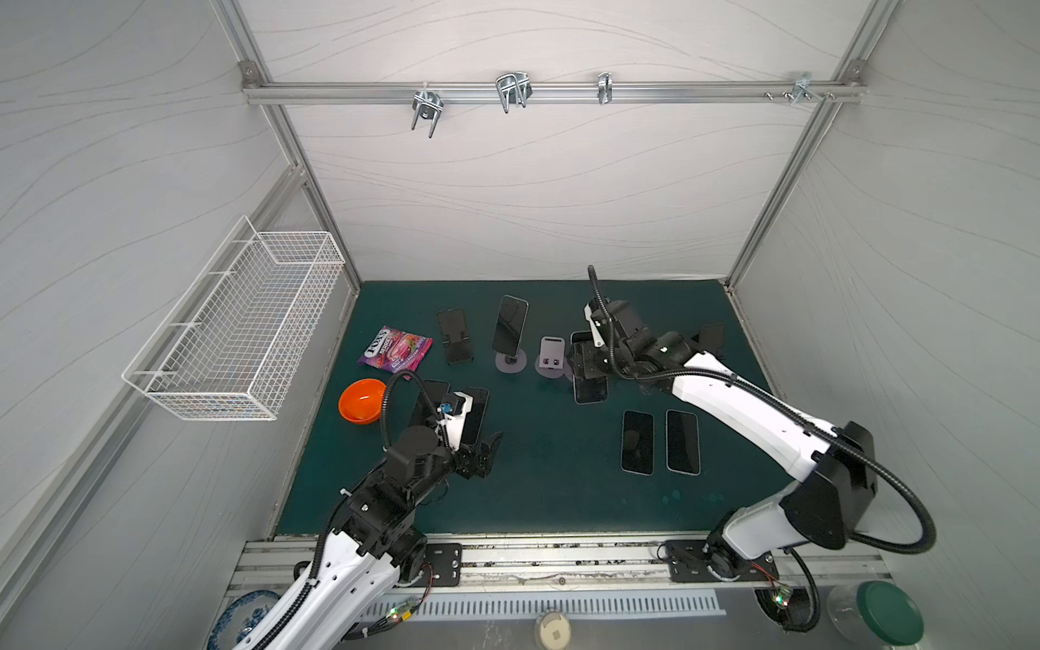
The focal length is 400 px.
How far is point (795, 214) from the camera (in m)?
1.008
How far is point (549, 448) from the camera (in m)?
0.901
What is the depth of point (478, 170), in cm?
97.6
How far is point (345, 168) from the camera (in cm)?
97.0
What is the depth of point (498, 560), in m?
0.765
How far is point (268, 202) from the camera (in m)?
0.840
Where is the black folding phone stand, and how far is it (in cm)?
(453, 323), 102.2 cm
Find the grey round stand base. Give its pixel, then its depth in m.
(507, 363), 1.054 m
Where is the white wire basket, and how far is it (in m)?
(246, 325), 0.724 m
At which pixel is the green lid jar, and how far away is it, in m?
(873, 613), 0.619 m
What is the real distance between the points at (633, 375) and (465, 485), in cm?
35.7
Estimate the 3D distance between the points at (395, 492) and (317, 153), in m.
0.810
